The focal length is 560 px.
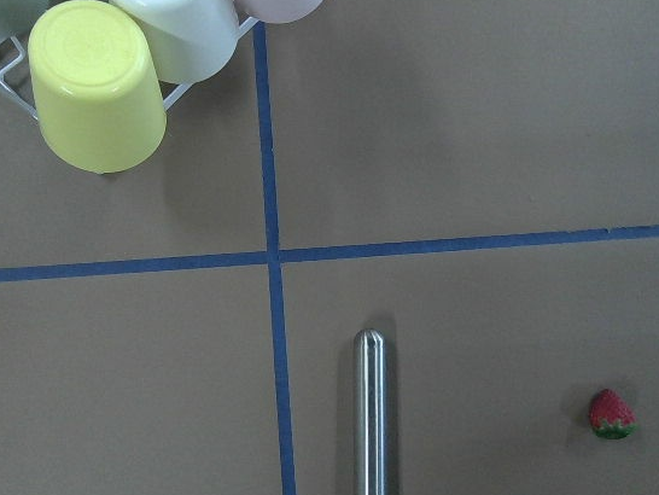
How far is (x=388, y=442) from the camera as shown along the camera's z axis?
0.424 metres

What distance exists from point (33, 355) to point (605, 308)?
1.439 ft

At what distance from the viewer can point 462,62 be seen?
0.452m

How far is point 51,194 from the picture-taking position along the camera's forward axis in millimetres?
422

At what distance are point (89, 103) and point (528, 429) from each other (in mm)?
378

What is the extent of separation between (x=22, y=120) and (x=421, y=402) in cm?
37.4

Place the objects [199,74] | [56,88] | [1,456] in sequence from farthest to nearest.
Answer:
[1,456] > [199,74] > [56,88]

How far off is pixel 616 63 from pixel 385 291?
0.873ft

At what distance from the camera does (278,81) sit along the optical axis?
44.1 cm

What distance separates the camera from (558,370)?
43.9cm

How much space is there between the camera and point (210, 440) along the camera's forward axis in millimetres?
417

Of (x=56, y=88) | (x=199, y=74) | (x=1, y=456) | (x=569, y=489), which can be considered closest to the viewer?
(x=56, y=88)

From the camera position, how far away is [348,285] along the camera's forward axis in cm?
43.2

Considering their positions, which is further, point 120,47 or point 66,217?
point 66,217

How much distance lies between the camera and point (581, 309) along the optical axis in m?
0.443

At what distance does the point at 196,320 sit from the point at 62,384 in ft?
0.356

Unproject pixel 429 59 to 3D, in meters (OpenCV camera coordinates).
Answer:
(0.080, -0.150, 0.451)

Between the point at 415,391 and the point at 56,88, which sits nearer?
the point at 56,88

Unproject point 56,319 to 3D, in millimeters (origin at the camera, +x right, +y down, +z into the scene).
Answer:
(-204, 54, 415)

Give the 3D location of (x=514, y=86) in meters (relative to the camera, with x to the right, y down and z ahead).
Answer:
(0.149, -0.129, 0.454)

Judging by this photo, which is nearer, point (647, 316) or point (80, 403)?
point (80, 403)

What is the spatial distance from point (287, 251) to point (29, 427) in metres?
0.230

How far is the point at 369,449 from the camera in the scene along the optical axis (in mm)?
413
